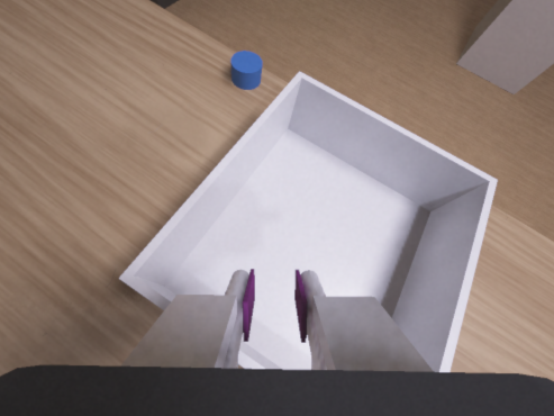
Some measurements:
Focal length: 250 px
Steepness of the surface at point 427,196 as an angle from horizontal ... 90°
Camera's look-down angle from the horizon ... 65°
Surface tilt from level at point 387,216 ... 0°
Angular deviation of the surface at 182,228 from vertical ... 0°
